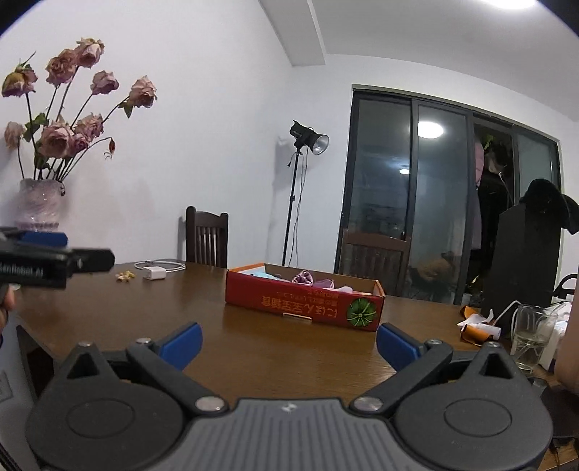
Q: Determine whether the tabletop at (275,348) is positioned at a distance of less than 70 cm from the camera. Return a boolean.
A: true
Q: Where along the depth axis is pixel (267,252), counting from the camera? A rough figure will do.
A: 236 cm
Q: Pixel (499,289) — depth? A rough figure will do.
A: 56 cm
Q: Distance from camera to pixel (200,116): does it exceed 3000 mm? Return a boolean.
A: false
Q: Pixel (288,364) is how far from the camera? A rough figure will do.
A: 34 cm
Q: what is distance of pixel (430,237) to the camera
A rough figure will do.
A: 215 cm
